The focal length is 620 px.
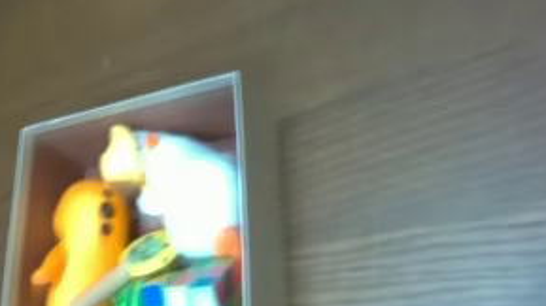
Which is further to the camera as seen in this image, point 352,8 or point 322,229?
point 352,8

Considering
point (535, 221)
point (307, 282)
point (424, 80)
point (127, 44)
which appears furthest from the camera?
point (127, 44)

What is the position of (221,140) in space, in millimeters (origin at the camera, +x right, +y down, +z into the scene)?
(-44, -10, 516)

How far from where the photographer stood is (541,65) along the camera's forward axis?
46.1cm

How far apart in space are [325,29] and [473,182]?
0.568ft

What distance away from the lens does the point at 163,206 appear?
0.441 metres

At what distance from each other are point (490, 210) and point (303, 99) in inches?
6.34

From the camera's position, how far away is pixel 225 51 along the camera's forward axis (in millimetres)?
555

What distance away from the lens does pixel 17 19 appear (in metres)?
0.675

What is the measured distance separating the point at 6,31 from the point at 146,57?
212 mm

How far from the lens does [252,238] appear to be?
38.8 centimetres

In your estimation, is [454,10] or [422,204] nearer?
[422,204]

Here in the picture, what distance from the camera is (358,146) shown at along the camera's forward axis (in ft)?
1.575

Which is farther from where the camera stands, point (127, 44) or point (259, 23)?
point (127, 44)

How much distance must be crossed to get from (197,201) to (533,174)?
0.217 metres

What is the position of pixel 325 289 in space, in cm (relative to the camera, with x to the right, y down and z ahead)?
(3.5, 9.7, 44.5)

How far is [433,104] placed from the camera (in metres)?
0.474

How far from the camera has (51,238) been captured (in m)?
0.478

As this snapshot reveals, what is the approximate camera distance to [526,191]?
0.431 metres

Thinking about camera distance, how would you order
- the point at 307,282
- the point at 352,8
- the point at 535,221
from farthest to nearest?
1. the point at 352,8
2. the point at 307,282
3. the point at 535,221

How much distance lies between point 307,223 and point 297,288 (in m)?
0.048

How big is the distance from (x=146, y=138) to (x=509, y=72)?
259 mm

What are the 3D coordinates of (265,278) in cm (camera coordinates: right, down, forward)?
(-0.6, 8.2, 40.3)
